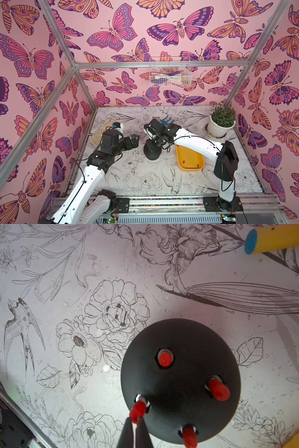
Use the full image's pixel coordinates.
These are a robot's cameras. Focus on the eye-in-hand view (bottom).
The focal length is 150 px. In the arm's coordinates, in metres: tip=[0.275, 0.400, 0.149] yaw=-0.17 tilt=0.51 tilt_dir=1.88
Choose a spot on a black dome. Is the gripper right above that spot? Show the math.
Black dome: at (179, 381)
Spot straight below the gripper: (156, 375)
Error right in the picture ≈ 0.029 m
Error up in the picture ≈ 0.023 m, ignoring height (the point only appears below the landing spot because of the viewpoint)
Picture right, in the arm's axes = (cos(yaw), sin(yaw)) = (cos(-0.17), sin(-0.17)) = (0.986, -0.169)
Picture up, in the arm's axes = (-sin(yaw), cos(yaw)) = (0.169, 0.986)
Move = error right × picture right + error up × picture up = 0.029 × (0.986, -0.169) + 0.023 × (0.169, 0.986) = (0.032, 0.018) m
Target = tip + move = (0.275, 0.400) + (0.032, 0.018) = (0.307, 0.418) m
Length of the move = √(0.032² + 0.018²) = 0.037 m
Lined up (within 0.02 m)? 0.037 ≥ 0.02, so no
